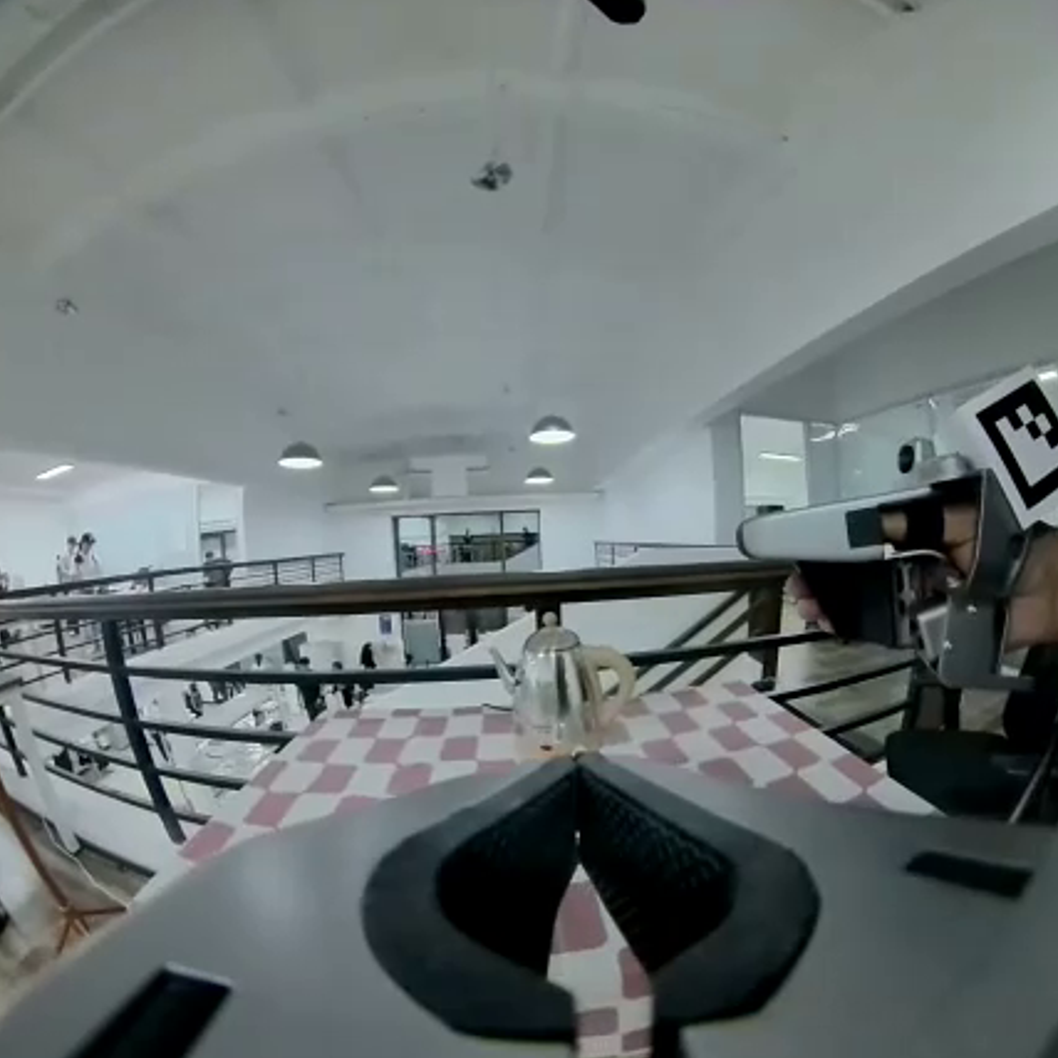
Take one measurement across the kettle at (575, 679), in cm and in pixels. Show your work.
Real size ≈ 20.1 cm
Edge pixels: (514, 700), (629, 661)
Apparent size = √((629 − 514)² + (700 − 661)²) = 121 px
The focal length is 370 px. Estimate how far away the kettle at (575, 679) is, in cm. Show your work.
Distance from the camera = focal length × real size / apparent size = 370 × 20.1 / 121 = 61.5 cm
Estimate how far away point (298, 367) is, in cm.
364.4
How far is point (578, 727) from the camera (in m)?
0.58
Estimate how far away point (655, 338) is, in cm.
370.0
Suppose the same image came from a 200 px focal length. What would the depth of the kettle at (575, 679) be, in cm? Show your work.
Distance from the camera = focal length × real size / apparent size = 200 × 20.1 / 121 = 33.2 cm
